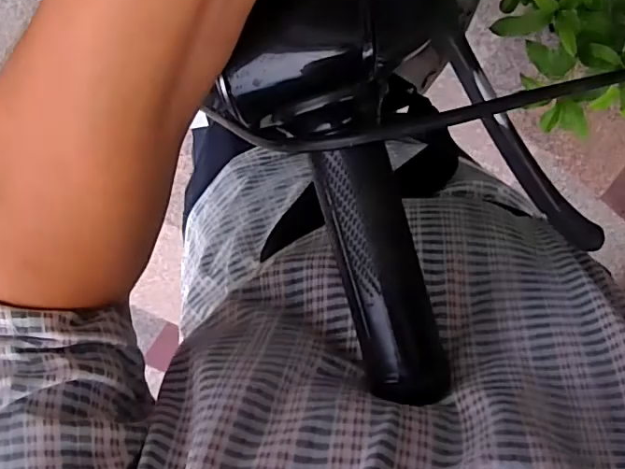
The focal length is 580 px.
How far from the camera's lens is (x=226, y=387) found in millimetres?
226

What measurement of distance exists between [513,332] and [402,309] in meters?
0.07

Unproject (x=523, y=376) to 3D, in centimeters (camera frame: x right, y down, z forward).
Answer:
(9.2, 6.4, 23.6)

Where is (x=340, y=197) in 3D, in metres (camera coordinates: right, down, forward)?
(0.011, -0.015, 0.232)

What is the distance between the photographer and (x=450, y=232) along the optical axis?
324 mm

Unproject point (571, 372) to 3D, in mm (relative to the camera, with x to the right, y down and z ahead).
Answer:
(115, 64, 235)

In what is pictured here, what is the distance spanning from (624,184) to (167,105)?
1.84 metres

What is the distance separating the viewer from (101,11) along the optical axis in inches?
5.76

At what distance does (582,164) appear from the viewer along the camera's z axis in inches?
62.12

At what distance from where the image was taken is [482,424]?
7.99 inches

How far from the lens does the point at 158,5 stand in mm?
146

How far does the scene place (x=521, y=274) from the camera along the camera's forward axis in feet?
0.97

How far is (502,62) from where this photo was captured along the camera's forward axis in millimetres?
1383

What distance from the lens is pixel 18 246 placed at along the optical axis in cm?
19.5
